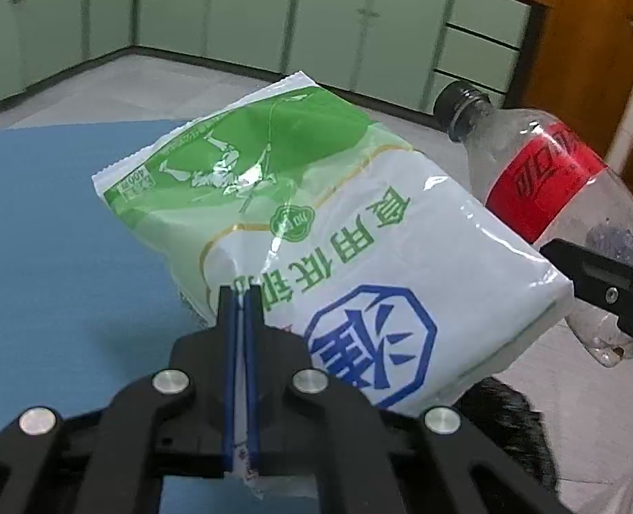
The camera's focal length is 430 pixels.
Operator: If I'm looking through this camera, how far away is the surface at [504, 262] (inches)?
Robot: Maybe 4.1 in.
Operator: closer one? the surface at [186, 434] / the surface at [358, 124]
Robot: It looks like the surface at [186, 434] is nearer.
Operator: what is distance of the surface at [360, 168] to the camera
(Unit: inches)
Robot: Its depth is about 5.3 in.
